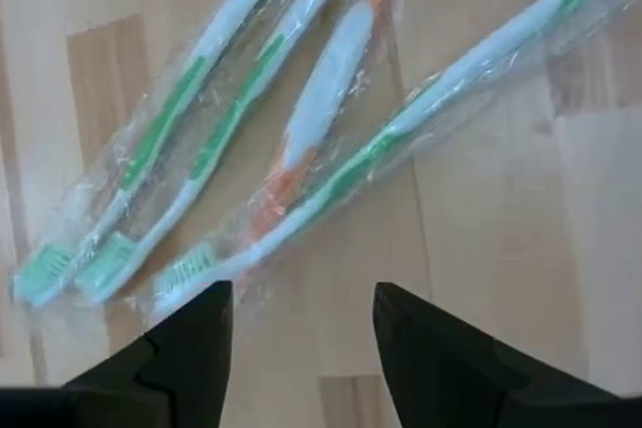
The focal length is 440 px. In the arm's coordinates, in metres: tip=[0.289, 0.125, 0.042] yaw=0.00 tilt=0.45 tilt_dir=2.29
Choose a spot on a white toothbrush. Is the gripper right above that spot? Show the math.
White toothbrush: at (199, 269)
Spot straight below the gripper: (336, 271)
Offset right in the image ≈ -0.048 m
Offset up in the image ≈ 0.000 m
Image right, in the arm's axes = (cos(yaw), sin(yaw)) = (cos(0.00), sin(0.00)) = (1.000, 0.000)
Image up, in the arm's axes = (-sin(yaw), cos(yaw)) = (0.000, 1.000)
Move = offset right × image right + offset up × image up = -0.048 × (1.000, 0.000) + 0.000 × (0.000, 1.000) = (-0.048, 0.000) m
Target = tip + move = (0.289, 0.125) + (-0.048, 0.000) = (0.241, 0.125) m
Length of the move = √((-0.048)² + 0.000²) = 0.048 m
Lined up (within 0.02 m)? 0.048 ≥ 0.02, so no
